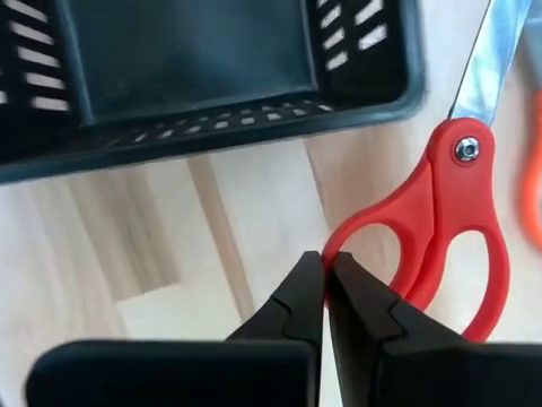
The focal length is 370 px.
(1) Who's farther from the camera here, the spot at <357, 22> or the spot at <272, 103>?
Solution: The spot at <272, 103>.
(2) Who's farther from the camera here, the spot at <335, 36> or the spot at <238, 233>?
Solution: The spot at <238, 233>.
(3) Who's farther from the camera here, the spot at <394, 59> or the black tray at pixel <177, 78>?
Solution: The black tray at pixel <177, 78>.
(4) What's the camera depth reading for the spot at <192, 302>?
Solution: 0.143 m.
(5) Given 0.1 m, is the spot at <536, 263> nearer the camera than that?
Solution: No.
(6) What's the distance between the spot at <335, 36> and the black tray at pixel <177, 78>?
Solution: 0.055 m.
